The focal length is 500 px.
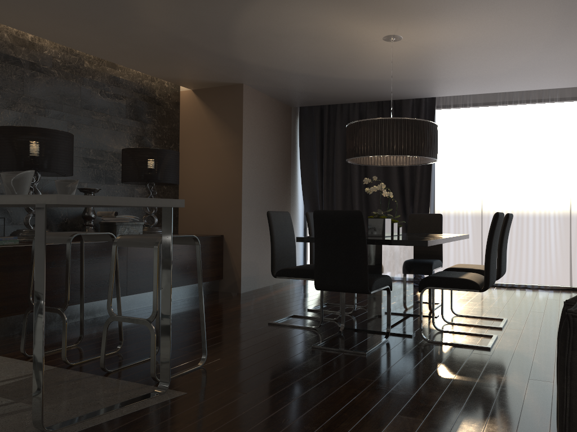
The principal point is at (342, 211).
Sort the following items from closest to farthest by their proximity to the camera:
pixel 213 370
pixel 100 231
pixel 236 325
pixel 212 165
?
1. pixel 213 370
2. pixel 236 325
3. pixel 100 231
4. pixel 212 165

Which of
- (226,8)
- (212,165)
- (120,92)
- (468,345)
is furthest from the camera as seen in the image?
(212,165)

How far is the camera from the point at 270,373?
114 inches

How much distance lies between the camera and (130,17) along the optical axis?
3.96 m

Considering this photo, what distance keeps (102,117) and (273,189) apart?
2230 mm

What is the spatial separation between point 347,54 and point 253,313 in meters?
2.65

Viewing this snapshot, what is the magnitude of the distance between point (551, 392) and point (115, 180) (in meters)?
4.71

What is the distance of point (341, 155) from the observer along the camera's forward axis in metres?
7.13

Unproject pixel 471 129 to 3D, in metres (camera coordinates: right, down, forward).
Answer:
(1.75, -1.12, 6.74)

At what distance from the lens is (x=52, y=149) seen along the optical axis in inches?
161

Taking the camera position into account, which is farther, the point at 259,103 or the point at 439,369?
the point at 259,103

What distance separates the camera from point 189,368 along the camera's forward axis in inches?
116

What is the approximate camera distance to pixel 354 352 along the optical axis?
333 centimetres

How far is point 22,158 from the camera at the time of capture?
3.96 metres

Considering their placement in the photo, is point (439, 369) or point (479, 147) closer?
point (439, 369)

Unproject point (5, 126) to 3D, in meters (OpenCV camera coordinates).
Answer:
(-2.69, -0.68, 3.95)

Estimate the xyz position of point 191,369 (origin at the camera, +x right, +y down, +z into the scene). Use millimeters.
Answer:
(-893, 938, 2925)

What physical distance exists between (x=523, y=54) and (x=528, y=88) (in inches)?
52.7

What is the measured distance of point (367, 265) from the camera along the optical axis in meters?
3.32

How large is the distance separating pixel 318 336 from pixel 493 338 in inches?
52.2

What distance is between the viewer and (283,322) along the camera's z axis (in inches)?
169

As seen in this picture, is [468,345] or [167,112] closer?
[468,345]

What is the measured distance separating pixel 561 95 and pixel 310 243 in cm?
395
